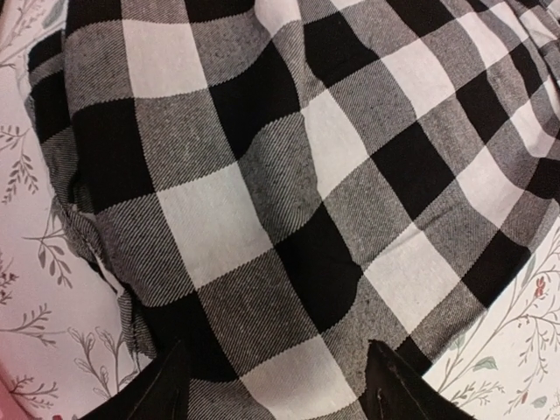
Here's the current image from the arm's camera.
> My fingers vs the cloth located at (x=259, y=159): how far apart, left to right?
left by 0.008 m
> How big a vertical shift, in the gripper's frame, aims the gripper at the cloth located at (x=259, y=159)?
up by 0.054 m
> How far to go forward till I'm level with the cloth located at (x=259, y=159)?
~0.050 m
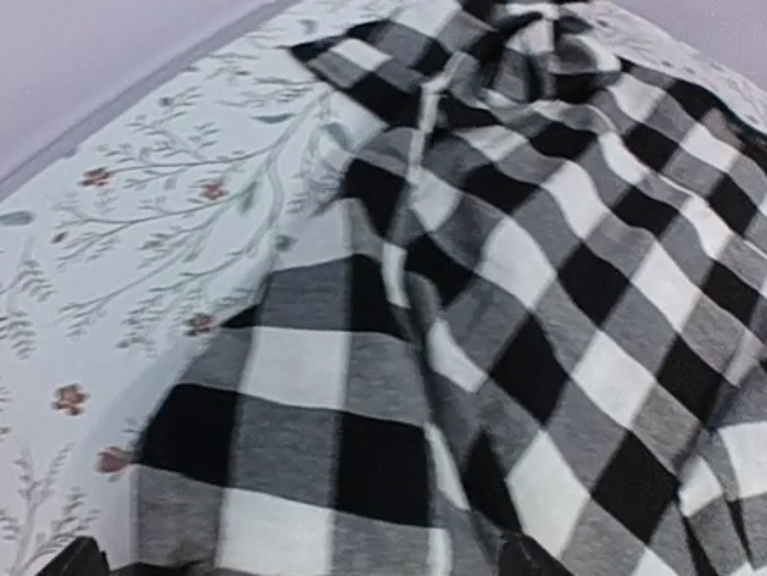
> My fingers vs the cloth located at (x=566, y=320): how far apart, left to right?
right by 0.136 m
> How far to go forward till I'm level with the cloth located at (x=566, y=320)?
~0.188 m
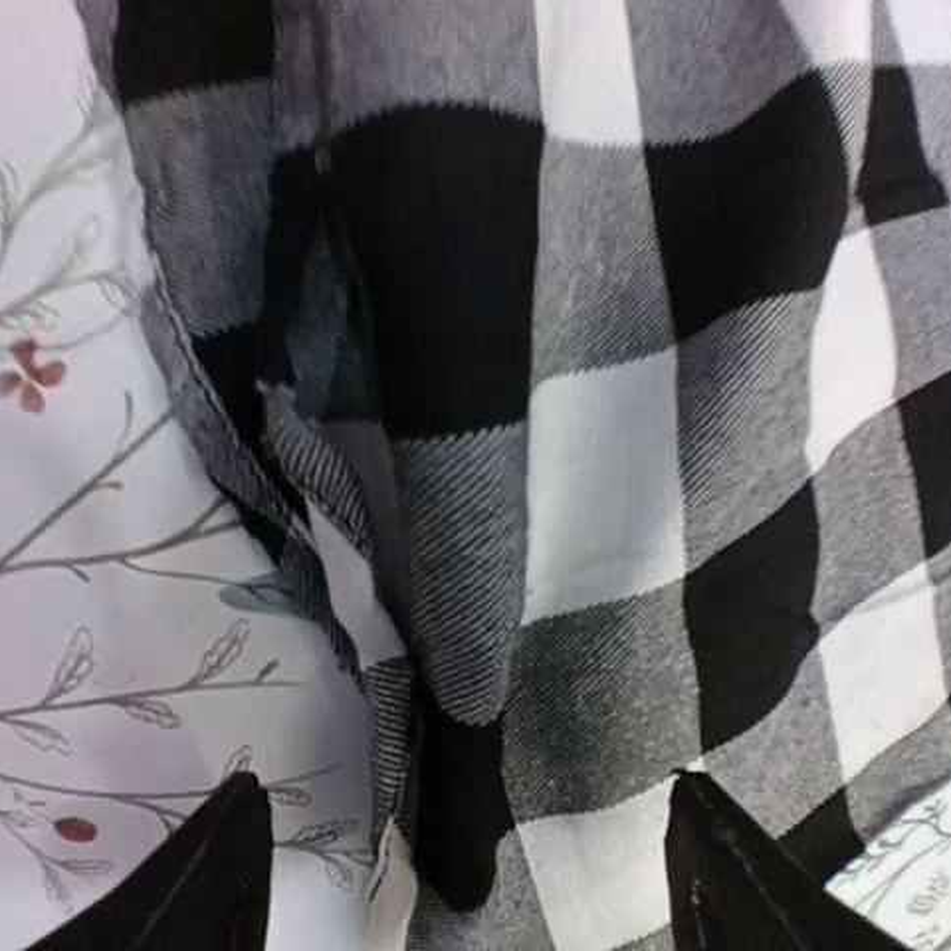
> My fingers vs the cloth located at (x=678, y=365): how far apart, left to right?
right by 0.033 m
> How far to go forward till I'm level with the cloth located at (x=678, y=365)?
~0.038 m
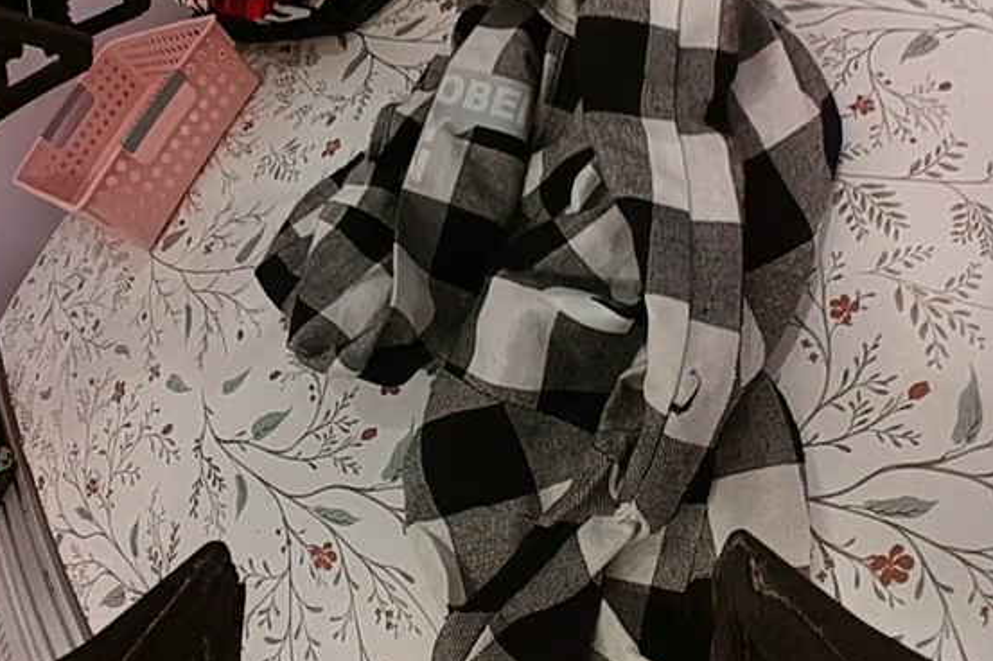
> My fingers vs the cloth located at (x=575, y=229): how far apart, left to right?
right by 0.041 m
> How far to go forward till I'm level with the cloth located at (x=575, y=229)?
~0.156 m
